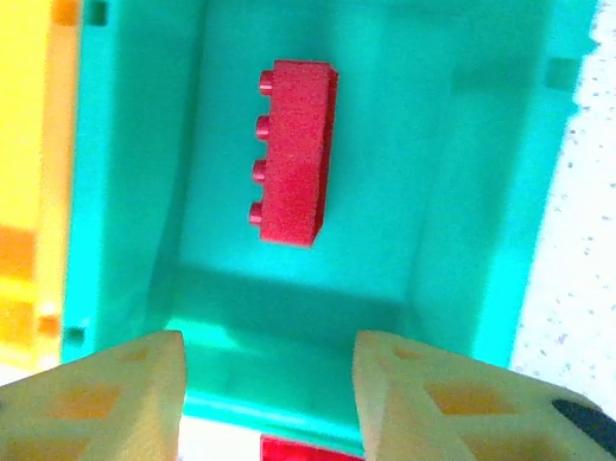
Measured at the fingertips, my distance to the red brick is 3.1 inches.
